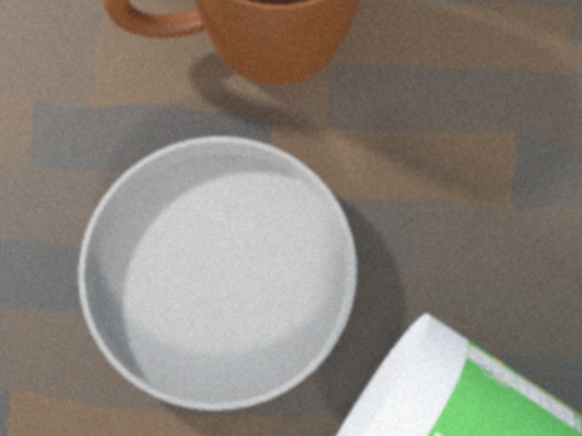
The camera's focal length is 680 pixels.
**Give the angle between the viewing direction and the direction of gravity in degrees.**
15°.

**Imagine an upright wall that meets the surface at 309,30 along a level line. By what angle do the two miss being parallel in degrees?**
1°.

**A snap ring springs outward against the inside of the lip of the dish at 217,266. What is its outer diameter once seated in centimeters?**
10.3 centimeters.

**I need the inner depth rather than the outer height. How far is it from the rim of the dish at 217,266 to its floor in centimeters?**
1.3 centimeters.

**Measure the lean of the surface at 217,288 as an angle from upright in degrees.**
90°.

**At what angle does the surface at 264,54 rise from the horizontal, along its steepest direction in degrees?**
86°.

